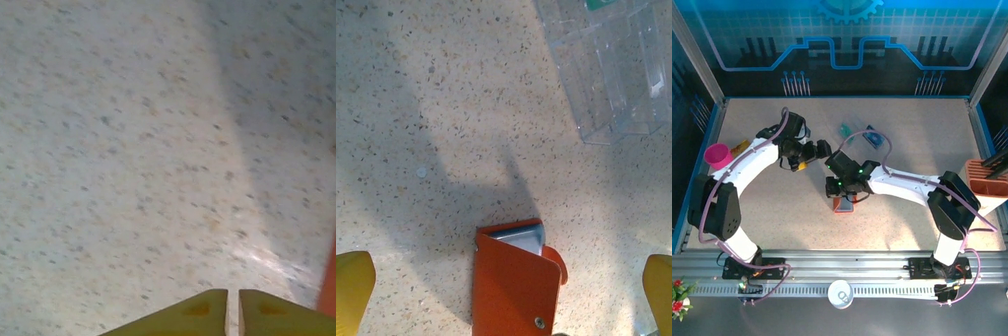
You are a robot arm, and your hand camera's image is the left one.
The camera is separated from the spot at pixel 192,74 by 18 centimetres.
The estimated depth of the spot at pixel 66,166 from the camera is 23 centimetres.
The depth of the spot at pixel 256,38 is 16 centimetres.
Relative to the camera, the spot at pixel 321,320 sits at a depth of 7 centimetres.
From the viewpoint of this photo, the spot at pixel 191,158 is 18 centimetres away.
The distance from the spot at pixel 256,38 to the spot at pixel 321,320 is 12 centimetres.
The spot at pixel 225,250 has a depth from the camera of 18 centimetres.
